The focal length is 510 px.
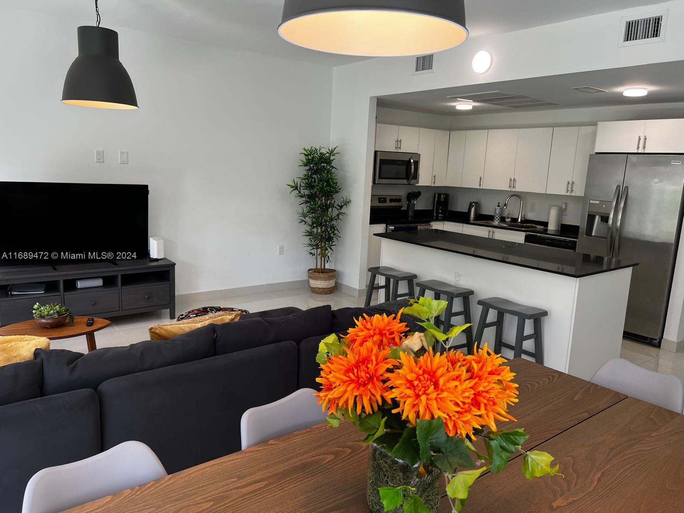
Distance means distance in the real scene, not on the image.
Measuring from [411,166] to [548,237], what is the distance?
2062 millimetres

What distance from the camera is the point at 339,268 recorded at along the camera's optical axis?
6.56 meters

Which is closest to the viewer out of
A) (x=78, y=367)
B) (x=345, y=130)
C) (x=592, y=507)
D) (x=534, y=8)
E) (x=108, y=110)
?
(x=592, y=507)

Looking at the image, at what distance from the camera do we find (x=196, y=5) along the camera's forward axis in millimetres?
4098

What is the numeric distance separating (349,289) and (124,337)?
9.08ft

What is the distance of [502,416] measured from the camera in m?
1.14

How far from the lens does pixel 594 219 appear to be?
17.5 feet

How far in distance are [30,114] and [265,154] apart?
2.37 metres

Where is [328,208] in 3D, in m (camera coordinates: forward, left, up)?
(6.17, 0.17, 0.57)

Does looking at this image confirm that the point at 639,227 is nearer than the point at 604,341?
No

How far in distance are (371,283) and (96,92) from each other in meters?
2.90

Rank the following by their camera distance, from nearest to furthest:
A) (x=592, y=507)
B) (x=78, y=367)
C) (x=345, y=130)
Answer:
(x=592, y=507) < (x=78, y=367) < (x=345, y=130)

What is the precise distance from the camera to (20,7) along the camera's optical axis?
4340 millimetres

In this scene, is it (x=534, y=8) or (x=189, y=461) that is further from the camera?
(x=534, y=8)

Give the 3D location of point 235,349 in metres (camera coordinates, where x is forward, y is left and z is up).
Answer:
(2.46, 0.51, -0.45)

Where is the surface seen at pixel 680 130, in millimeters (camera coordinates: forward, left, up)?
(4762, -3139, 1167)

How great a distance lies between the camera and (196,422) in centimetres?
227

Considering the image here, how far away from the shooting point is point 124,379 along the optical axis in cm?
209

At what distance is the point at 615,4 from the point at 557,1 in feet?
1.33

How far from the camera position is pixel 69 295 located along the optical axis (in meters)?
4.54

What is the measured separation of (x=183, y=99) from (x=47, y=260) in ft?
6.78

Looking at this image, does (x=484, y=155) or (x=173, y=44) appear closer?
(x=173, y=44)

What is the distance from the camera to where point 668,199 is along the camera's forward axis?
469 centimetres
